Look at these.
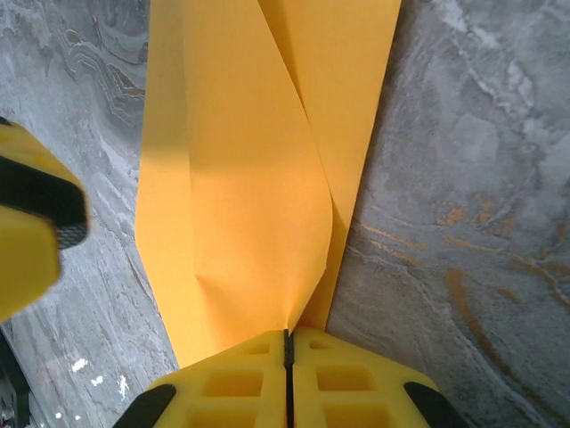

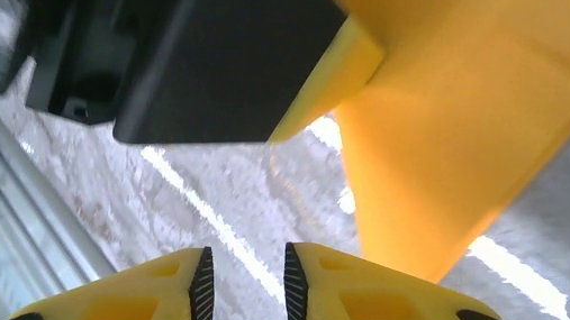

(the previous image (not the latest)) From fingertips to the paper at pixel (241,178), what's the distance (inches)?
1.9 inches.
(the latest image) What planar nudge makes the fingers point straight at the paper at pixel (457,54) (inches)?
Right: 2.1 inches / up: 1.3 inches.
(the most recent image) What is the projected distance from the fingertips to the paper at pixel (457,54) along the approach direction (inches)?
1.5 inches.
